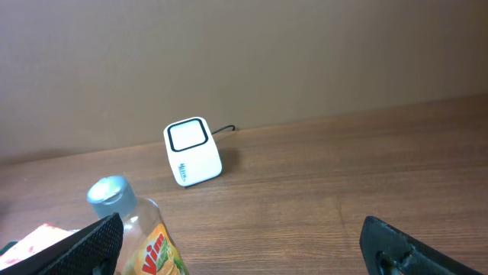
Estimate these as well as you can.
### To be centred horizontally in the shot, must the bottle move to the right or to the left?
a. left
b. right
b

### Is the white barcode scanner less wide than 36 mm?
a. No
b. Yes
a

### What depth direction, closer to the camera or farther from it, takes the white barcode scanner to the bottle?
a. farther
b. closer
b

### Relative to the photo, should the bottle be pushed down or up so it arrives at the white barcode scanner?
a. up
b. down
a

